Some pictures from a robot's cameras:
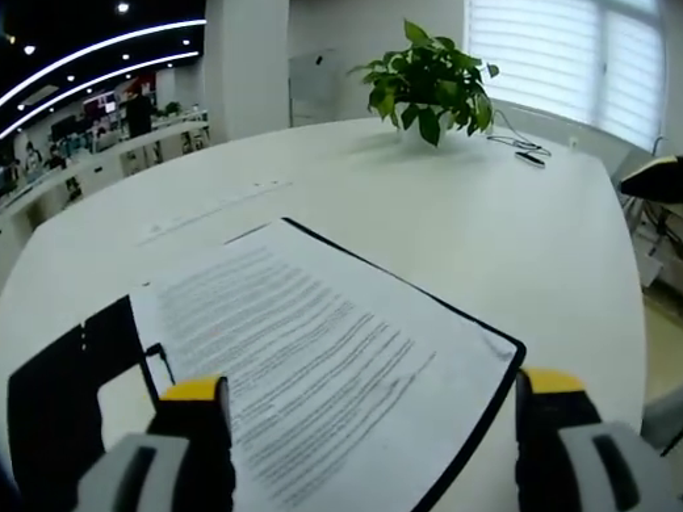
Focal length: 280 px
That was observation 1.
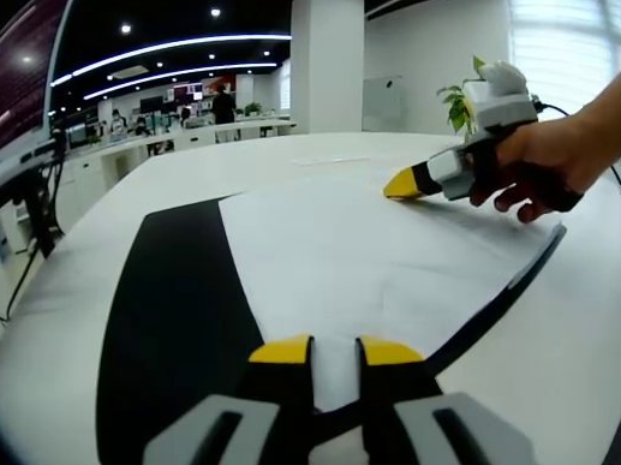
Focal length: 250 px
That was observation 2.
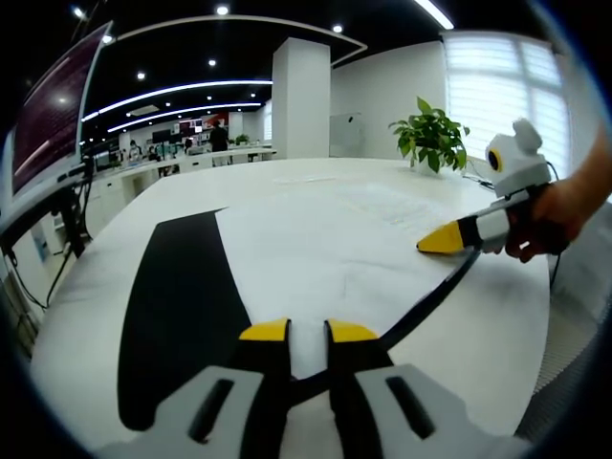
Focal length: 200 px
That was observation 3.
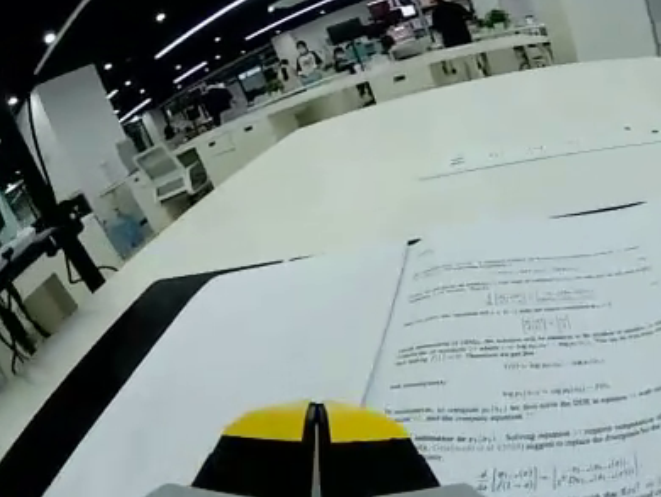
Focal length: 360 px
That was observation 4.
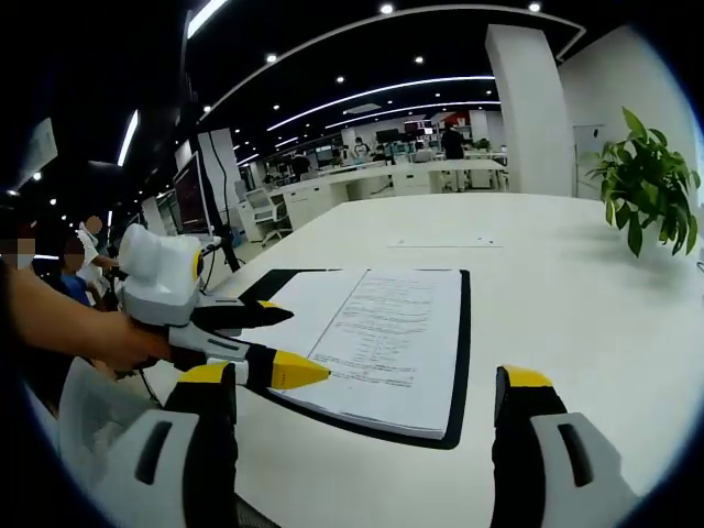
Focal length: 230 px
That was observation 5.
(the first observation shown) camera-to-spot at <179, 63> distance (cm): 435.5
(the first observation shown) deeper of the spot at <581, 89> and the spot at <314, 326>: spot at <581, 89>
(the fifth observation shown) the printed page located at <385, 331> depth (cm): 30.0
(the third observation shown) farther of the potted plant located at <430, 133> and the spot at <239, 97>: spot at <239, 97>
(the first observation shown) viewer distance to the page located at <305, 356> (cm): 17.6
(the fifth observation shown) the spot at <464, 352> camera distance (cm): 24.7
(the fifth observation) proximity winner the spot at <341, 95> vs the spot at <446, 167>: spot at <446, 167>
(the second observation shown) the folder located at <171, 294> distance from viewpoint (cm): 15.9
